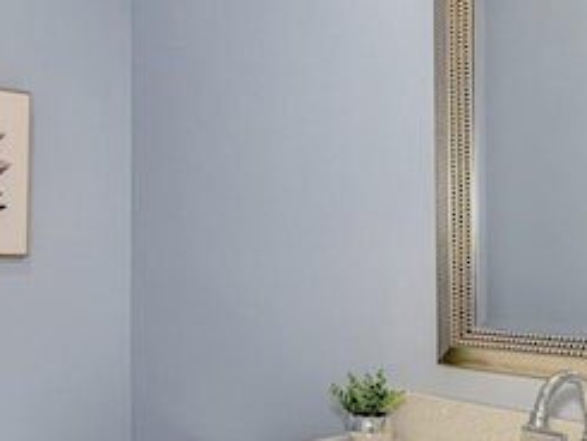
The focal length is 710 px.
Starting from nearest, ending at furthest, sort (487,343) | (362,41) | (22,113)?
(487,343)
(362,41)
(22,113)

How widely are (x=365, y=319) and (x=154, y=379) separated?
34.2 inches

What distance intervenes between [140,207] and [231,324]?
581mm

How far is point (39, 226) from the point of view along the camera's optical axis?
208 cm

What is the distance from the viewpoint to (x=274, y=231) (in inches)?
70.4

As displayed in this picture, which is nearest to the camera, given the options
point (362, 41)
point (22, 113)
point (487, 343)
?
point (487, 343)

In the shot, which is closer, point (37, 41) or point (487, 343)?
point (487, 343)

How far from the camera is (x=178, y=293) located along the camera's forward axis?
2080 mm

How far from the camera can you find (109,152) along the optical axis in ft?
7.42

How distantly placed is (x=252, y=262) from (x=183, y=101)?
569 millimetres

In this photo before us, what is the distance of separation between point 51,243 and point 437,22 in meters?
1.26

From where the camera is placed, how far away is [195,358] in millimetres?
2011

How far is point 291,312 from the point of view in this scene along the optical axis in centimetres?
174

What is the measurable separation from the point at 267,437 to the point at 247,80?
2.99 feet

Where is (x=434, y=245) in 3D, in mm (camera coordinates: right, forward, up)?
(259, 1457, -52)

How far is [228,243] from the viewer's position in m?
1.92

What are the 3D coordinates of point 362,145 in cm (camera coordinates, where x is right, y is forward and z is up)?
(14, 160, 16)

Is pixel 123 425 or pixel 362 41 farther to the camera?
pixel 123 425

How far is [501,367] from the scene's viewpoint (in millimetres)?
1341

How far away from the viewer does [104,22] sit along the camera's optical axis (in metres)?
2.27

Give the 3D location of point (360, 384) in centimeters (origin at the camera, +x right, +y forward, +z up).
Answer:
(13, 152, -34)

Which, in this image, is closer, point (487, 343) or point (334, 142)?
point (487, 343)

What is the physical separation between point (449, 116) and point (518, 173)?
169 millimetres
